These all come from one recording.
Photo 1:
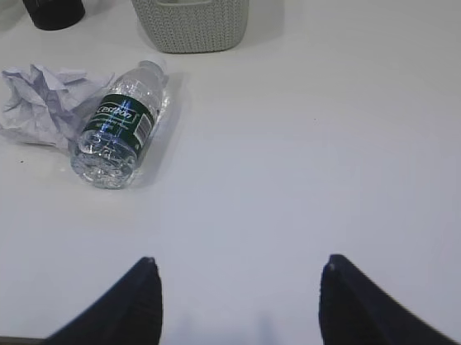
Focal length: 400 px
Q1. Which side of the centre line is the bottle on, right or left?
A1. left

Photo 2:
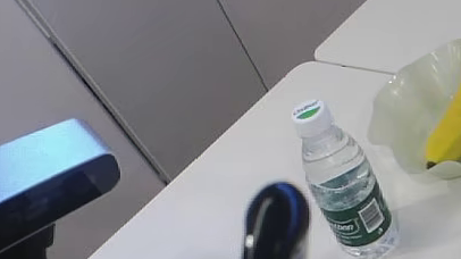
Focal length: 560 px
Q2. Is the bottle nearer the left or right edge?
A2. right

